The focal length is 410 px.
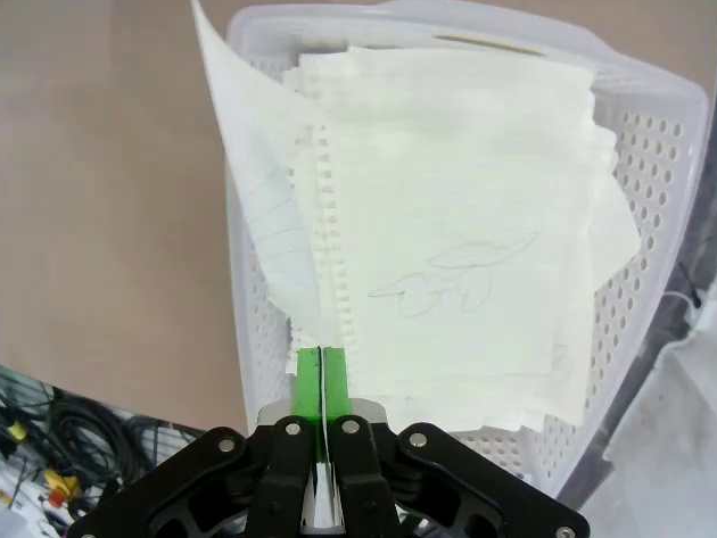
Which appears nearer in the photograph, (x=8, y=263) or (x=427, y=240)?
(x=427, y=240)

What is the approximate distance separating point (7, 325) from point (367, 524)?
1.484ft

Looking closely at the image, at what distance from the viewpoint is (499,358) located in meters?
0.26

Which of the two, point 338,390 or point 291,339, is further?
point 291,339

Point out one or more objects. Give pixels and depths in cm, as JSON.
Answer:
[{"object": "white lattice tray", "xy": [648, 168], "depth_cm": 17.7}]

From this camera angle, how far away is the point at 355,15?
142 millimetres

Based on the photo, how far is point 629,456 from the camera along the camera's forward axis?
1.26 meters

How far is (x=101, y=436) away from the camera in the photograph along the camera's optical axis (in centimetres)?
56.8

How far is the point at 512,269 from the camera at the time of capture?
0.23 m

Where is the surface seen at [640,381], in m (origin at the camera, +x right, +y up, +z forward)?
(1.091, -0.428, 1.300)

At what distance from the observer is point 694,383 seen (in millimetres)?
1009

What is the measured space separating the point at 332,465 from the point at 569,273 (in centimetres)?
18.9

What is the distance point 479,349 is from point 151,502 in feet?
0.73

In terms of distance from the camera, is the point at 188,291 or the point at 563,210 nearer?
the point at 563,210

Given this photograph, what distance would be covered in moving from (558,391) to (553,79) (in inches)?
7.71

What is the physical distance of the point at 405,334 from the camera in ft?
0.85

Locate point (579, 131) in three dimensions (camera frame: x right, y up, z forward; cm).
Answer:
(12.2, 7.7, 19.8)

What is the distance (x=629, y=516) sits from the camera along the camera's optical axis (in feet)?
3.79
